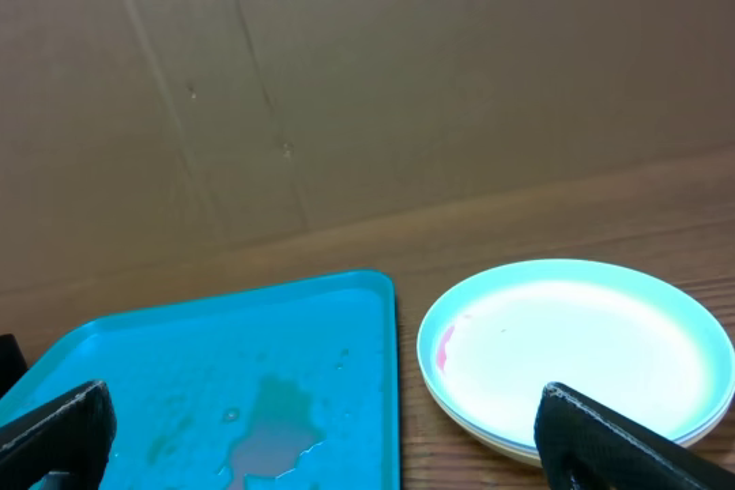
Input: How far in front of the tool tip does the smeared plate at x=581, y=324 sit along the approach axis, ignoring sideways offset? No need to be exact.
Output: The smeared plate at x=581, y=324 is 0.20 m ahead.
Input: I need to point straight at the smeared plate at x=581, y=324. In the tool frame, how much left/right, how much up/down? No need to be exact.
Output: The gripper should go 0.19 m right and 0.12 m down.
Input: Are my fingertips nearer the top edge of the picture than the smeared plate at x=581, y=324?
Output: No.
